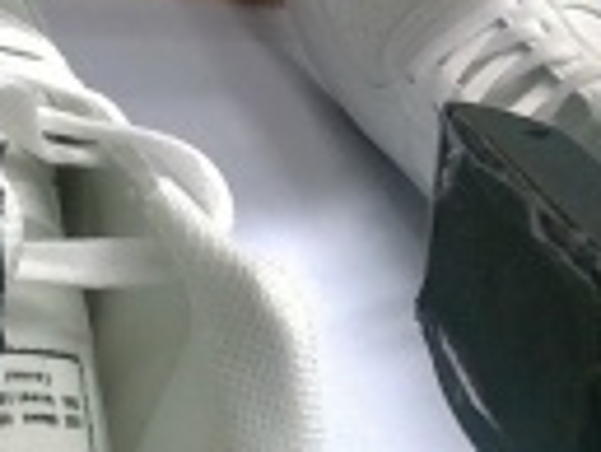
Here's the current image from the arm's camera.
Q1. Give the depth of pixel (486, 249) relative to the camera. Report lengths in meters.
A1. 0.101

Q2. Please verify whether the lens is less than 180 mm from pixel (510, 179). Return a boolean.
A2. true

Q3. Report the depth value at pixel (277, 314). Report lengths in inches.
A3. 5.8

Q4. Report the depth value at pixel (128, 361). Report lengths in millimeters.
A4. 186

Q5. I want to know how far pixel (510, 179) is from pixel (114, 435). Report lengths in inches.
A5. 4.4

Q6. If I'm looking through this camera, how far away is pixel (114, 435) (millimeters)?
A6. 185

